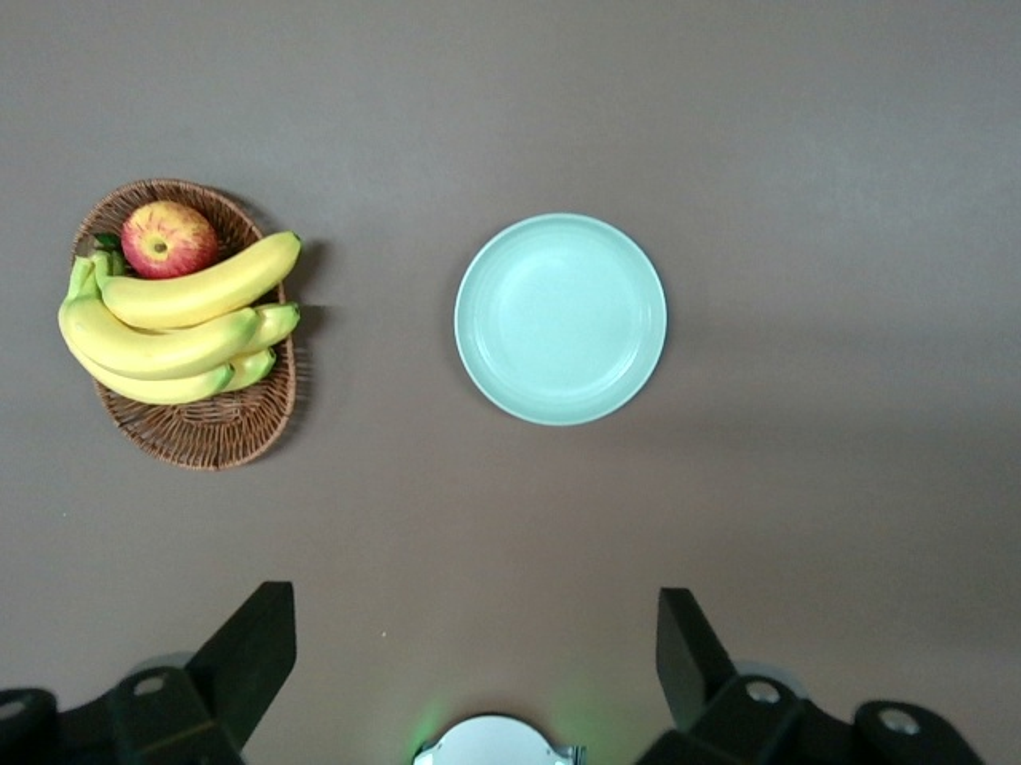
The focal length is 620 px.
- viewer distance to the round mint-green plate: 59.5 cm
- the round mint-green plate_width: 19.8 cm
